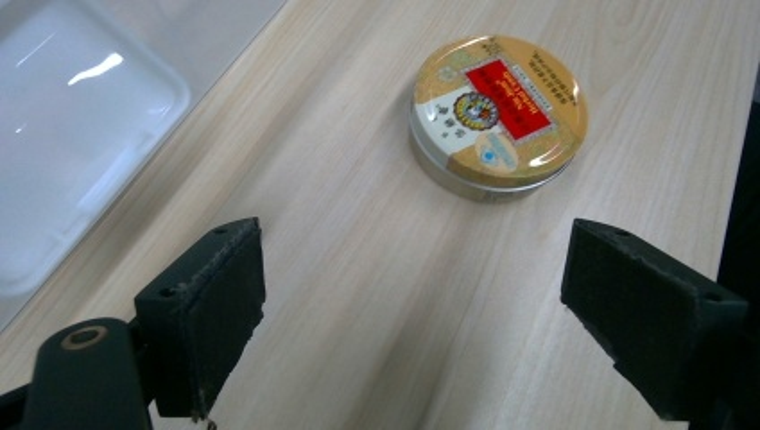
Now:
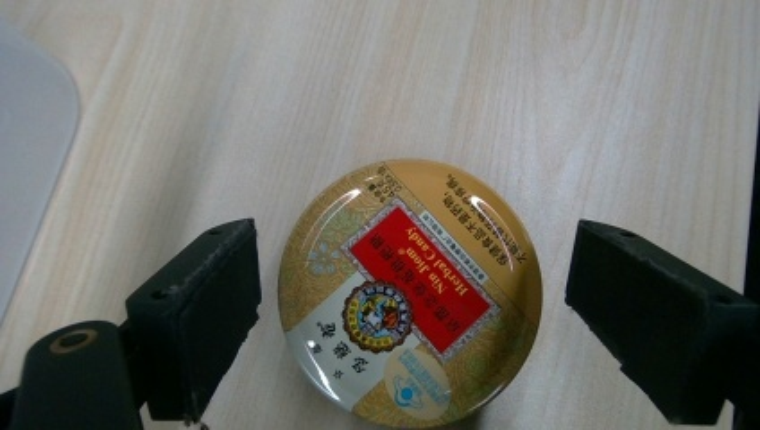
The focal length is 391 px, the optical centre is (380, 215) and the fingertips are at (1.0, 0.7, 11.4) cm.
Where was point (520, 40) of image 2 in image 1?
[587, 19]
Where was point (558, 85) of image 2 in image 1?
[610, 47]
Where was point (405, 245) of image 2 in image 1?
[500, 79]
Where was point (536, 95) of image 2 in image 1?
[594, 49]
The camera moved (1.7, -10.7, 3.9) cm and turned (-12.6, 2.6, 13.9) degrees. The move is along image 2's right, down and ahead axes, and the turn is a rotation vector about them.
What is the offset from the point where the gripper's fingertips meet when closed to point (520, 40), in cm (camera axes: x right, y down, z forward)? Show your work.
In image 1: (587, 19)
Lens distortion: small
Without the rotation = (587, 19) rotated by (12.6, -2.6, -13.9) degrees = (526, -149)
Shift in y = -149 - 40 = -189 px
Pixels from centre = -149 - 215 = -364 px
Depth = (focal length * move down - pixels from centre * move ahead) / shift = (391 * (-10.7) - (-364) * 3.9) / (-189) = (-4183.7 - (-1419.6)) / (-189) = -2764.1 / (-189) = 14.6 cm
Right of the camera = (x - centre x) * depth / focal length = (520 - 380) * 14.6 / 391 = 5.2 cm
Down from the camera = (y - centre y) * depth / focal length = (40 - 215) * 14.6 / 391 = -6.5 cm
From the fingertips = (right, down, depth) - fingertips = (5.2, -6.5, 14.6) - (1.0, 0.7, 11.4) = (4.2, -7.2, 3.2) cm
Between the fingers? no
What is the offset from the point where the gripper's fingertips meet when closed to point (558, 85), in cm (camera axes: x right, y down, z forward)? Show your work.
In image 1: (610, 47)
Lens distortion: small
Without the rotation = (610, 47) rotated by (12.6, -2.6, -13.9) degrees = (555, -119)
Shift in y = -119 - 85 = -204 px
Pixels from centre = -119 - 215 = -334 px
Depth = (focal length * move down - pixels from centre * move ahead) / shift = (391 * (-10.7) - (-334) * 3.9) / (-204) = (-4183.7 - (-1302.6)) / (-204) = -2881.1 / (-204) = 14.1 cm
Right of the camera = (x - centre x) * depth / focal length = (558 - 380) * 14.1 / 391 = 6.4 cm
Down from the camera = (y - centre y) * depth / focal length = (85 - 215) * 14.1 / 391 = -4.7 cm
From the fingertips = (right, down, depth) - fingertips = (6.4, -4.7, 14.1) - (1.0, 0.7, 11.4) = (5.4, -5.4, 2.7) cm
Between the fingers? no
